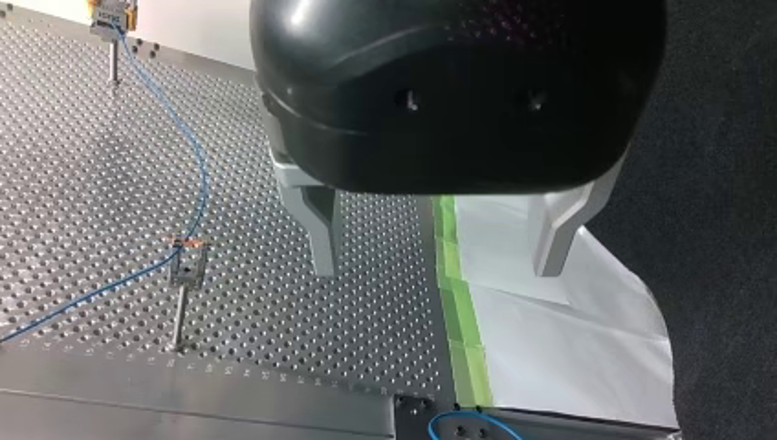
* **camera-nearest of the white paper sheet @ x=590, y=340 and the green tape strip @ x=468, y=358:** green tape strip
